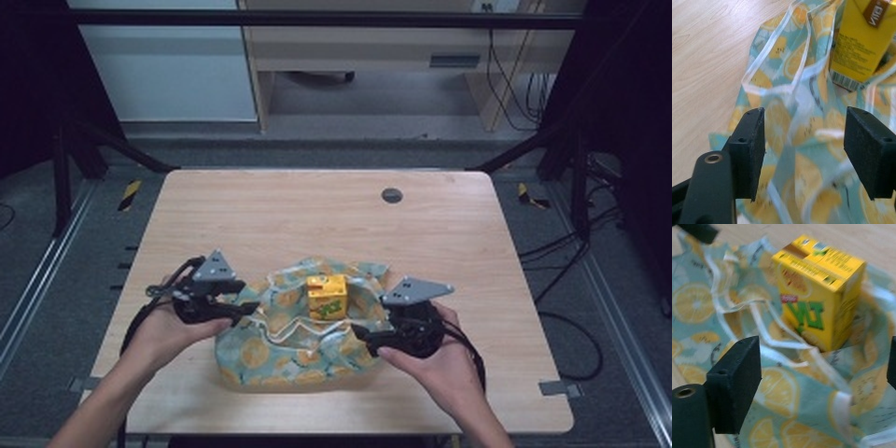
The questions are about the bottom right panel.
Input: Quick check: width of the carton at x=819, y=289? Roughly is fine.
Output: 78 millimeters
Input: Give me the depth of the carton at x=819, y=289. Roughly is fine.
Output: 148 millimeters
